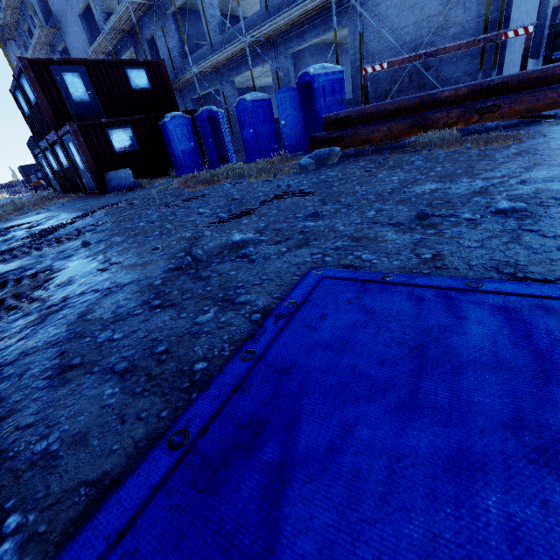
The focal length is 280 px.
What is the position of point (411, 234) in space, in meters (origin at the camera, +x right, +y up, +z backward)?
(0.96, 0.33, -2.03)

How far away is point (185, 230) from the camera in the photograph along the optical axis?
11.4 ft

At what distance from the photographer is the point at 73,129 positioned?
1034 cm

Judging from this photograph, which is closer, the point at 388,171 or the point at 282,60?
the point at 388,171

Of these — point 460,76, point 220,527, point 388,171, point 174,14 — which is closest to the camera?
point 220,527

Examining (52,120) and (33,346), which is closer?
(33,346)

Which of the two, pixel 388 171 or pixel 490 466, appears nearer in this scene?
pixel 490 466

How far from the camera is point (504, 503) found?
614mm

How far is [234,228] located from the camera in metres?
3.08

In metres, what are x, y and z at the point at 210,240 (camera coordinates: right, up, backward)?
(-0.71, 0.41, -2.87)

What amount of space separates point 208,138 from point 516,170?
1159cm

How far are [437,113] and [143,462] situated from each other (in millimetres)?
8133

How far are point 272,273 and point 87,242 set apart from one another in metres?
3.40

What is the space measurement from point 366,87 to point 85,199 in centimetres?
1084

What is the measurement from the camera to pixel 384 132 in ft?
22.1

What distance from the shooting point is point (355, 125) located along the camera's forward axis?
706 centimetres

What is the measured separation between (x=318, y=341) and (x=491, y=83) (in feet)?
26.7

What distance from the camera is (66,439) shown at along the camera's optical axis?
3.31ft

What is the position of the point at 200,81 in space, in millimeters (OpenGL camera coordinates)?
(-4410, 11037, -15594)

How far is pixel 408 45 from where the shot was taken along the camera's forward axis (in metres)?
9.00

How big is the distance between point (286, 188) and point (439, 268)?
12.0ft

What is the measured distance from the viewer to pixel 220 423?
3.03 feet

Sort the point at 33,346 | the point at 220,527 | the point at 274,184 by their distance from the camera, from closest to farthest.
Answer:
1. the point at 220,527
2. the point at 33,346
3. the point at 274,184
